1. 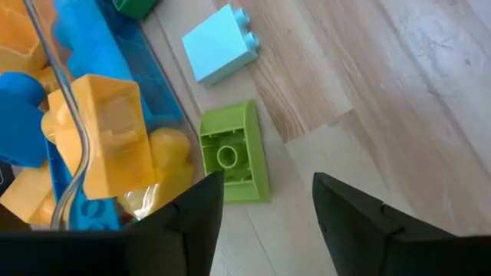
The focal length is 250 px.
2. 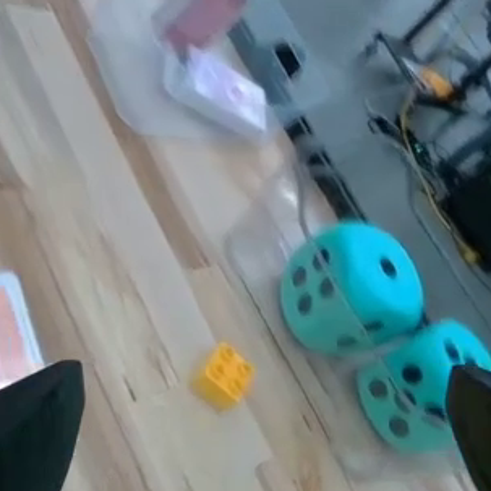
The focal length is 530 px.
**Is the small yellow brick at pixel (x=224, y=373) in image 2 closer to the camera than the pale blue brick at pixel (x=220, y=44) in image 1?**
No

